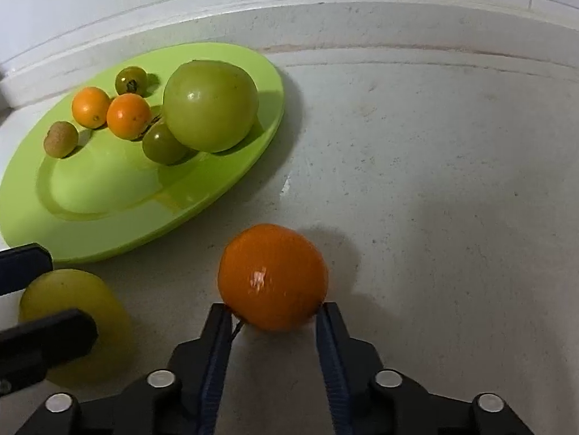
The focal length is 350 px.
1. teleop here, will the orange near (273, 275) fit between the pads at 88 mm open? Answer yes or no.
Yes.
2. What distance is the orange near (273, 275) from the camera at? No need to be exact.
110 mm.
